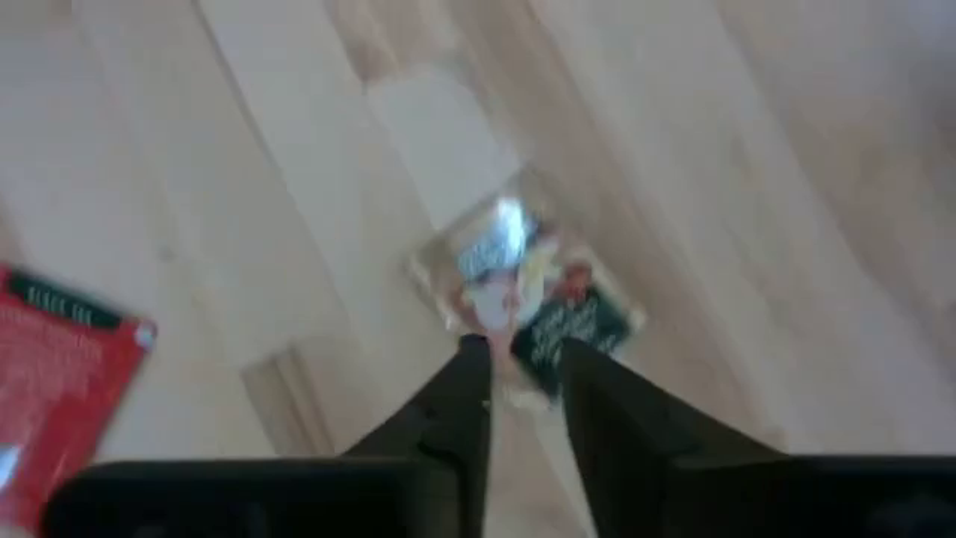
[INFO] distance, fingertips to the white-and-green sachet at <526, 299>: 2.9 inches
[INFO] left/right shift for the red sachet at <60, 372>: left by 6.1 inches
[INFO] camera-to-red sachet at <60, 372> distance: 6.5 inches
[INFO] the red sachet at <60, 372> vertical alignment error from the tool axis, hand camera: down by 1.4 inches
